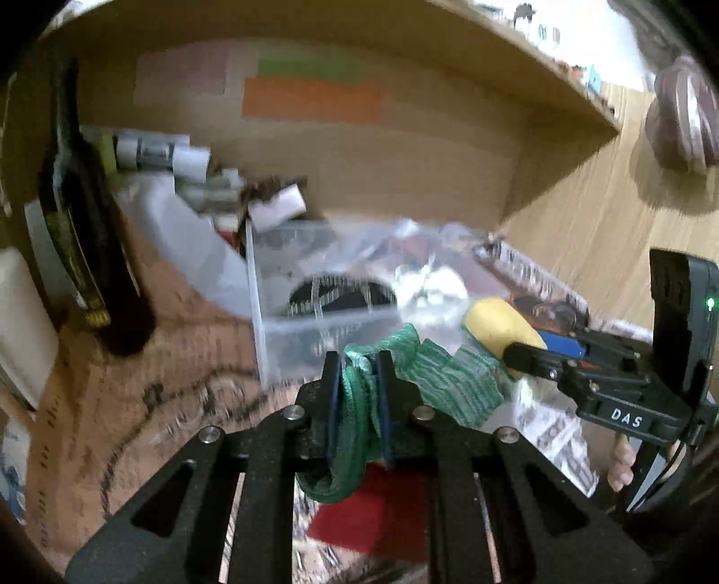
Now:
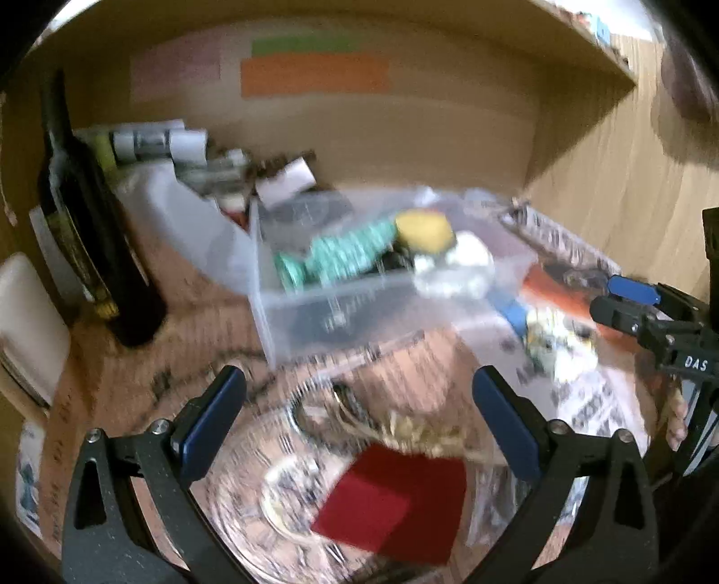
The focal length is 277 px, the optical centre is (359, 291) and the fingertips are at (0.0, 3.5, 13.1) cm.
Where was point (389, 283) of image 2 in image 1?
[375, 316]
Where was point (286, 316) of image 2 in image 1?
[281, 340]
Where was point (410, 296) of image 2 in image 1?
[392, 328]
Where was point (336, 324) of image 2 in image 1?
[325, 349]
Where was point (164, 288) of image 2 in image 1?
[155, 300]
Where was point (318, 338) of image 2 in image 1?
[307, 361]
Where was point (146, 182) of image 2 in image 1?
[145, 193]
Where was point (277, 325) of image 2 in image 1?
[273, 348]
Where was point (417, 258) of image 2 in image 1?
[399, 291]
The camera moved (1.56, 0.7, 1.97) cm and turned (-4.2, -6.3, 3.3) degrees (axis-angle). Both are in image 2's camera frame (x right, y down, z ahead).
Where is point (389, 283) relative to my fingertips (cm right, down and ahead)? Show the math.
In image 1: (375, 316)
Lens distortion: small
Without the rotation = (375, 316) rotated by (4.2, 6.3, -3.3) degrees = (407, 294)
Shift in x = 407 - 389 = 18 px
Pixels from centre = 407 - 359 = 48 px
Depth = (focal length * move right - pixels from centre * move ahead) / shift = (277 * 1.56 - 48 * 1.97) / 18 = (432.12 - 94.56) / 18 = 337.56 / 18 = 18.8 cm
Right of the camera = (x - centre x) * depth / focal length = (389 - 359) * 18.8 / 277 = 2.0 cm
Down from the camera = (y - centre y) * depth / focal length = (283 - 291) * 18.8 / 277 = -0.5 cm
Offset = (right, down, depth) - fingertips = (2.0, -0.5, 18.8) - (0.0, 3.5, 13.1) = (2.0, -4.0, 5.7) cm
Would the fingertips close on that exact spot? no
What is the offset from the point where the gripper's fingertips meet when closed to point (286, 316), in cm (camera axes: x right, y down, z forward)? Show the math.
In image 1: (281, 340)
Lens distortion: small
Without the rotation = (281, 340) rotated by (4.2, 6.3, -3.3) degrees = (316, 322)
Shift in x = 316 - 286 = 30 px
Pixels from centre = 316 - 359 = -43 px
Depth = (focal length * move right - pixels from centre * move ahead) / shift = (277 * 1.56 - (-43) * 1.97) / 30 = (432.12 - (-84.71)) / 30 = 516.83 / 30 = 17.2 cm
Right of the camera ≈ -4.7 cm
Down from the camera ≈ 1.6 cm
Offset = (right, down, depth) - fingertips = (-4.7, 1.6, 17.2) - (0.0, 3.5, 13.1) = (-4.7, -1.9, 4.1) cm
Would the fingertips close on that exact spot? no
